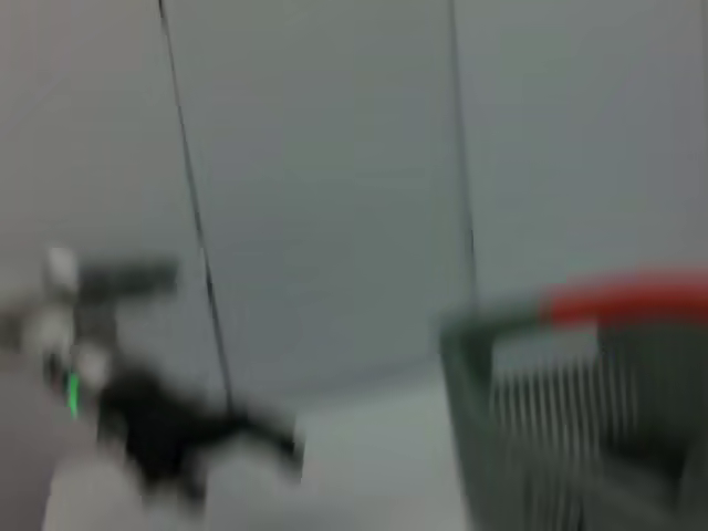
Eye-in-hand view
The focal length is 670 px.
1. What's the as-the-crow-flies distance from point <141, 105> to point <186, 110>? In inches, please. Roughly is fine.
It's about 2 in.
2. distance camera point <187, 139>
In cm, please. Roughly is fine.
Roughly 84 cm.
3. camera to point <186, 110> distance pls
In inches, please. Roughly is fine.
It's about 33 in away.
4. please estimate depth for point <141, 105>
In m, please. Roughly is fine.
Roughly 0.81 m.
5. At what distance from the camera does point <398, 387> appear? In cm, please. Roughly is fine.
It's about 78 cm away.
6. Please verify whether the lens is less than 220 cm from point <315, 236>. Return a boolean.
true
